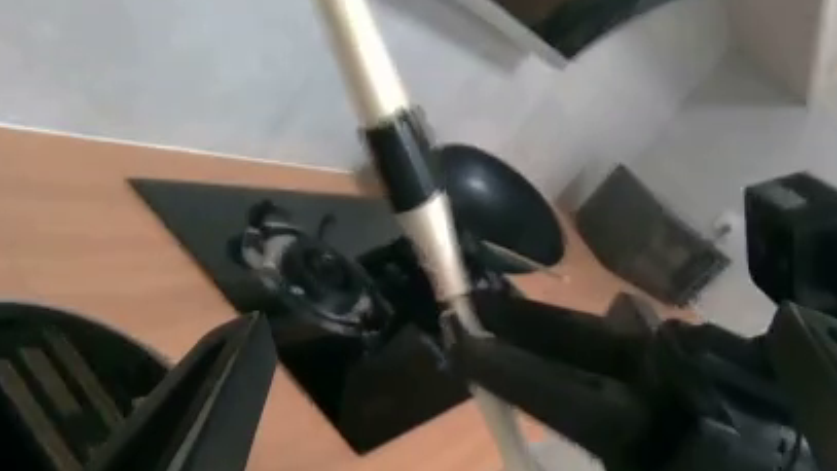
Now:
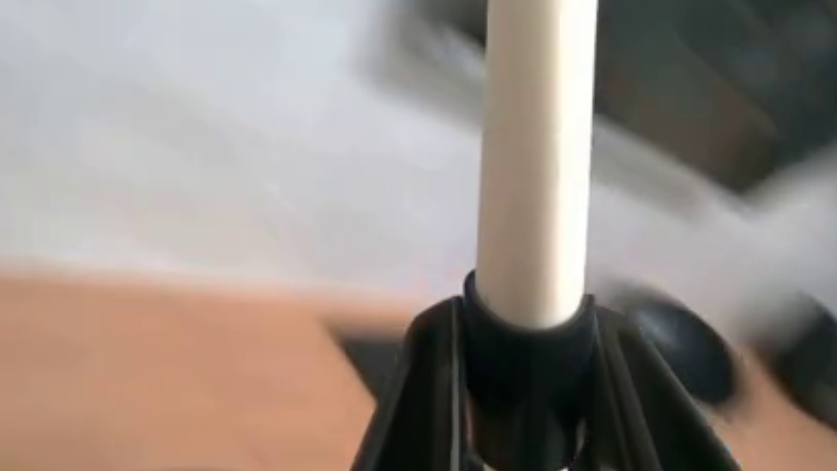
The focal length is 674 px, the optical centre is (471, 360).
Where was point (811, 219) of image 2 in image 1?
[619, 81]
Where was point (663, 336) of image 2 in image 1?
[480, 187]
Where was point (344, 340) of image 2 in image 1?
[131, 178]
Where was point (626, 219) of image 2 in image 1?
[445, 64]
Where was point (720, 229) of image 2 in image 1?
[537, 85]
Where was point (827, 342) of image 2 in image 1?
[630, 206]
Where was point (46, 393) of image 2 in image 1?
out of view
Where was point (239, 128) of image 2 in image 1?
out of view
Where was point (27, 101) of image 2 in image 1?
out of view
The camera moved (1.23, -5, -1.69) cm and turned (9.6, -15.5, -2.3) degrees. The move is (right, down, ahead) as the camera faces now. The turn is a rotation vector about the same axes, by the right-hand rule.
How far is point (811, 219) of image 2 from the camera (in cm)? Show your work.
Match in image 1: (619, 81)
Lens distortion: small
Corrected for the turn = (619, 81) rotated by (-9.6, 15.5, 2.3) degrees = (823, 195)
Parallax in y = 195 − 219 = -24 px
Pixels from centre = 195 − 360 = -165 px
Depth = (focal length × move down − pixels from centre × move ahead) / parallax = (674 × (-5) − (-165) × (-1.69)) / (-24) = (-3370 − 278.85) / (-24) = -3648.85 / (-24) = 152.0 cm
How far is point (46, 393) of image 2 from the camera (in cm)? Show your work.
Match in image 1: out of view, so can't triangulate
Estimated depth ≈ 57.1 cm
